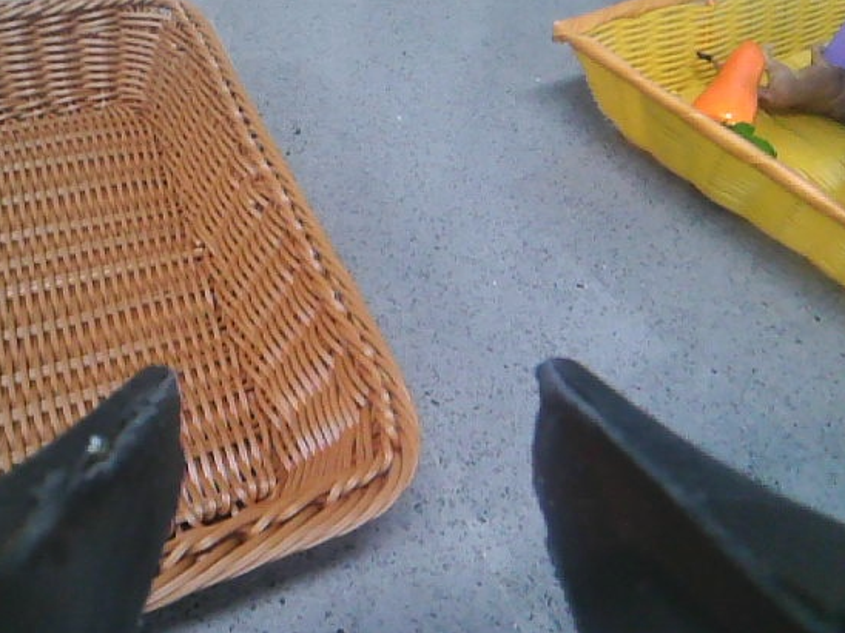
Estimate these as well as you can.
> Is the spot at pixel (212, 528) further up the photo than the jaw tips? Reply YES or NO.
NO.
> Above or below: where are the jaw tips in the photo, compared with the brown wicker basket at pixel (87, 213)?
The jaw tips appear below the brown wicker basket at pixel (87, 213) in the photo.
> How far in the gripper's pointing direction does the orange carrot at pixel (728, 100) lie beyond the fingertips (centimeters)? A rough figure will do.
Still 37 cm.
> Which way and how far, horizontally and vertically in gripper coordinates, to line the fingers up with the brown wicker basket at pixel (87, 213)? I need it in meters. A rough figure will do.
Move the gripper 0.13 m to the left and 0.05 m down.
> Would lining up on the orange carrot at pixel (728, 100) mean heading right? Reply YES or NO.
YES
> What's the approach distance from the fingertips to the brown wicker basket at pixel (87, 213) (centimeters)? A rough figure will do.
Still 26 cm.
